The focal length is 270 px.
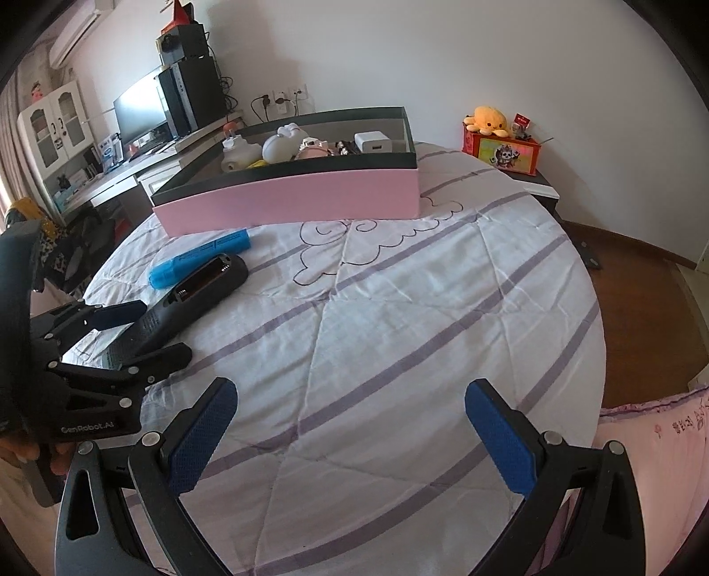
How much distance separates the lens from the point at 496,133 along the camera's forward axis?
32.23 inches

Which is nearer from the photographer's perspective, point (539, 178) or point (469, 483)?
point (469, 483)

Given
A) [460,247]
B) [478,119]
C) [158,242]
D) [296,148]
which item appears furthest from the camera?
[478,119]

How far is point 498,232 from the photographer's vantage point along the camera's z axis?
0.19 m

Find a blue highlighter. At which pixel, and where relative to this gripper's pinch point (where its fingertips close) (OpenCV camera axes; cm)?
(200, 257), offset (-12.7, -7.5, 7.6)

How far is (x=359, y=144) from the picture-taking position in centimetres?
31.7

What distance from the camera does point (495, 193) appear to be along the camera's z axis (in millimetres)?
231

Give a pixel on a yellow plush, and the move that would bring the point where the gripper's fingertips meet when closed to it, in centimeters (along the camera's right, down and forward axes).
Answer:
(487, 119), offset (55.2, -76.7, 67.6)

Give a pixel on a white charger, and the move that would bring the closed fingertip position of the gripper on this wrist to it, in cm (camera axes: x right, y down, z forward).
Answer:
(375, 142), offset (3.2, -23.9, 17.3)

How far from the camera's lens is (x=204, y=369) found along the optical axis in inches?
5.71

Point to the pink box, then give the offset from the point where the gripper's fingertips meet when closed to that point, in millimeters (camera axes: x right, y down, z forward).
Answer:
(288,200), offset (-53, -125, 90)

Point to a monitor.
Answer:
(138,111)

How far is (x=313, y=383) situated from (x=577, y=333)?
16.0 cm

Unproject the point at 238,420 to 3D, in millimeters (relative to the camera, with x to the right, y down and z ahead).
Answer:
(-57, 60, 123)

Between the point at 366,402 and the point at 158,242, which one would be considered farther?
the point at 158,242

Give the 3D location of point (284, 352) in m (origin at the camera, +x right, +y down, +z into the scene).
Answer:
(-0.036, 0.027, 0.147)

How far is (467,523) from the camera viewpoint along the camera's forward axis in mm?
76

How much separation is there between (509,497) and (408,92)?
1.35 meters

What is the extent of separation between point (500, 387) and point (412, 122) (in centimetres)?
130.4

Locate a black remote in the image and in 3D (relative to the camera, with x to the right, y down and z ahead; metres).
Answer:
(195, 297), at (-0.108, -0.004, 0.171)

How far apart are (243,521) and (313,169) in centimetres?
23.2

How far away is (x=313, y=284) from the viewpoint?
0.589 ft

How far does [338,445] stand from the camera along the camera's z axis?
0.11 m
